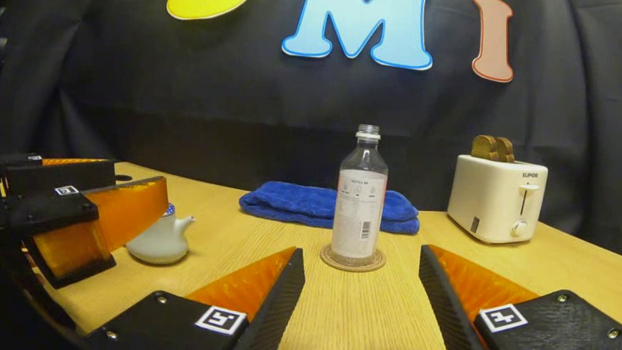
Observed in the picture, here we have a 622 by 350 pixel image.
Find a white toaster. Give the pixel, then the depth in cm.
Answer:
[497, 197], 35.3 cm

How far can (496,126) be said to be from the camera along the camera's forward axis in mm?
552

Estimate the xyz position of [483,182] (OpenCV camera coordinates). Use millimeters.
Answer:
(293, 24, 390)

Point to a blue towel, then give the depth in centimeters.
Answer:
(325, 205), 48.1 centimeters

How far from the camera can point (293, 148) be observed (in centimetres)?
59.3

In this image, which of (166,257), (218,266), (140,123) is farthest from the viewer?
(140,123)

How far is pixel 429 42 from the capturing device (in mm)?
519

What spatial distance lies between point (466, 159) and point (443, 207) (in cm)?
18.1

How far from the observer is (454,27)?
1.663ft

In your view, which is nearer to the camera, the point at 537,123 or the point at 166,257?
the point at 166,257

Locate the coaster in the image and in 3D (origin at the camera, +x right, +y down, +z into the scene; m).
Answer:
(357, 268), at (0.052, 0.135, 0.311)

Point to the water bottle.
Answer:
[359,197]

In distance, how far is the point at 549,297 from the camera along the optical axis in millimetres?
58

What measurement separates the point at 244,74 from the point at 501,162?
57.2 cm

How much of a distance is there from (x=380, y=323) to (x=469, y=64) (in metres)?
0.659

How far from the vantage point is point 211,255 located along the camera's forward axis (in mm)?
311

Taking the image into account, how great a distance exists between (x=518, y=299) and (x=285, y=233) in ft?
1.206

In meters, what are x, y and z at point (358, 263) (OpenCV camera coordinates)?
(0.055, 0.129, 0.317)

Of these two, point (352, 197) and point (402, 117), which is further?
point (402, 117)

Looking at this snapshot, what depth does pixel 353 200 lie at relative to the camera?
0.299m

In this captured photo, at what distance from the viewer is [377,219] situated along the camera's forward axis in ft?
1.007
